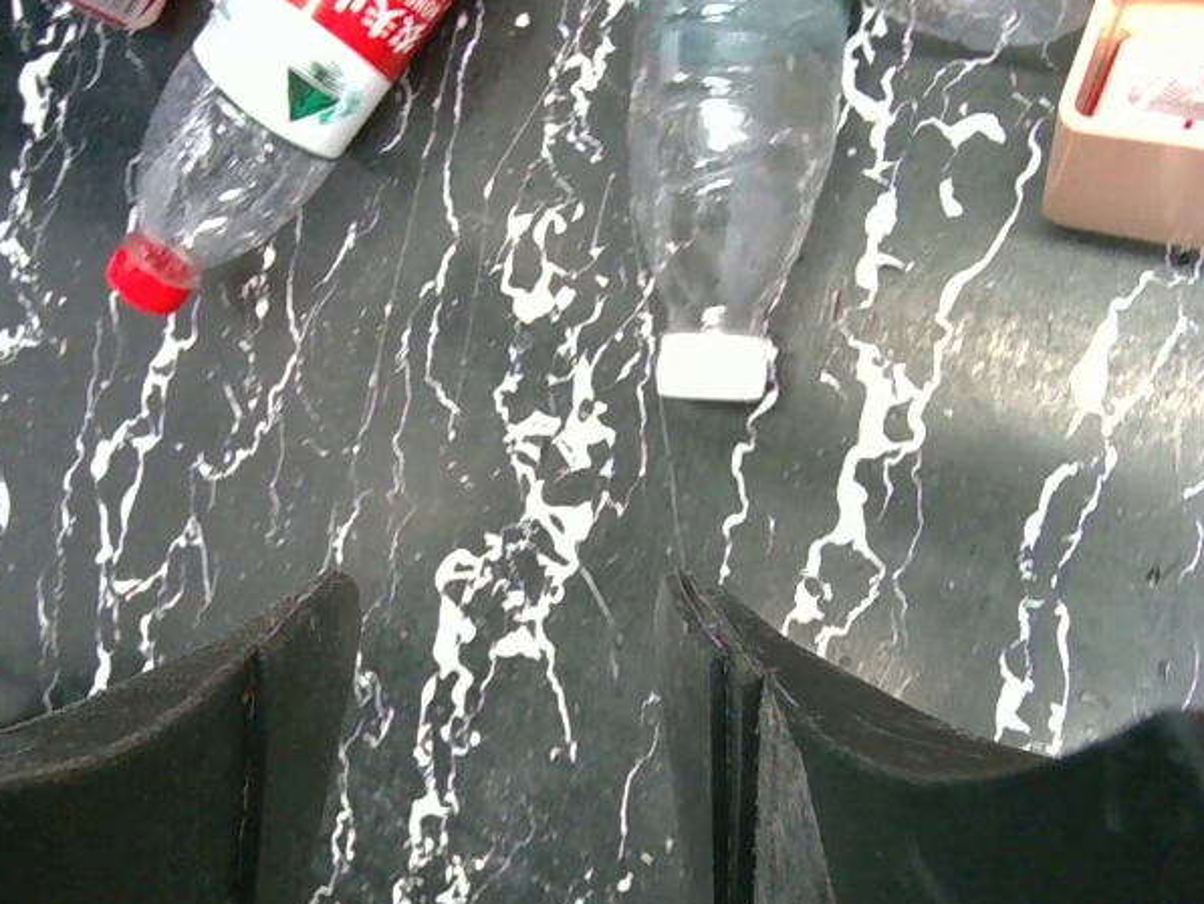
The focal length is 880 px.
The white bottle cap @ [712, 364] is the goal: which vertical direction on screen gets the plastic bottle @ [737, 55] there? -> down
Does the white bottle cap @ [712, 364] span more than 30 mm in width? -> No
